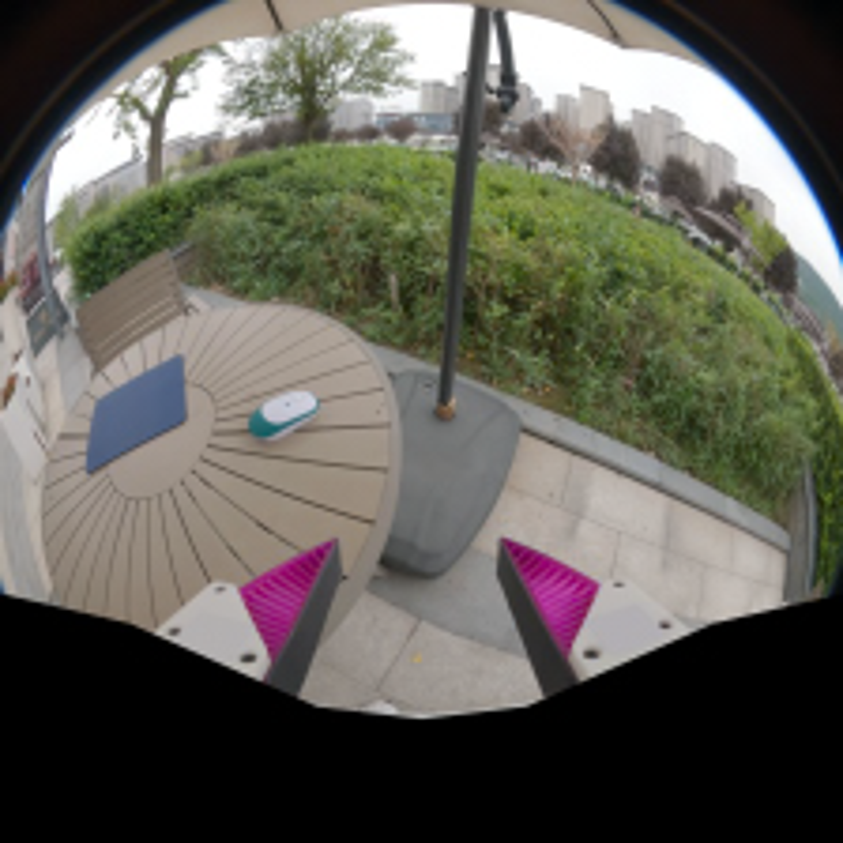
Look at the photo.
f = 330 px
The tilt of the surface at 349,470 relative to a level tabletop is 0 degrees.
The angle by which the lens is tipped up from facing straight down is 41 degrees.
